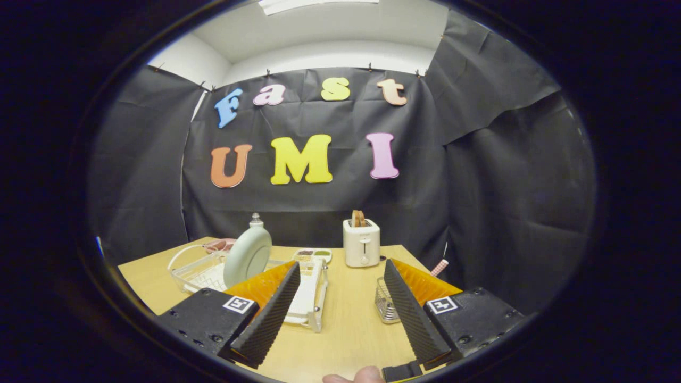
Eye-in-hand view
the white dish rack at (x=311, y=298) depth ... 0.270 meters
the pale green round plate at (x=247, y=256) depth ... 0.269 meters
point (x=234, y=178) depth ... 0.877 meters
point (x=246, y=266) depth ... 0.263 meters
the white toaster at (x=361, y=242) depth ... 0.558 meters
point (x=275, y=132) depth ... 0.918 meters
